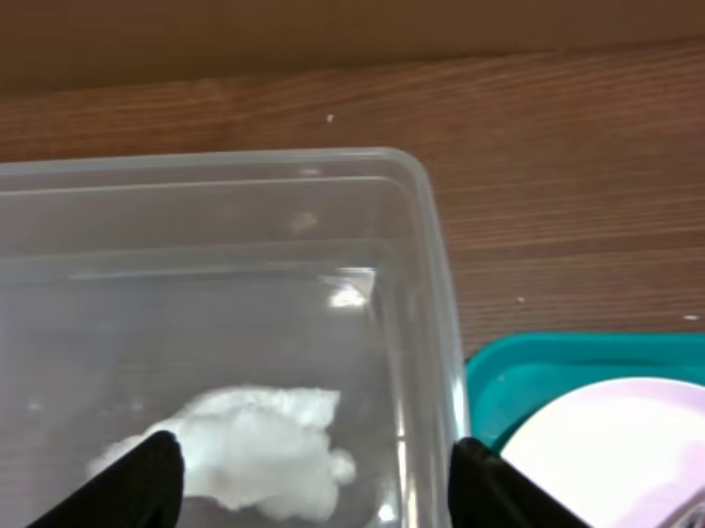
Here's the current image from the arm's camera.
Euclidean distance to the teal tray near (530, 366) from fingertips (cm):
22.0
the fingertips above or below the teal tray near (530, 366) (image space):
below
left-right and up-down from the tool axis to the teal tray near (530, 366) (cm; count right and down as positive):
[11.9, 9.4]
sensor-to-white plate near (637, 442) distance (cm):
25.6
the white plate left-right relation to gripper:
right
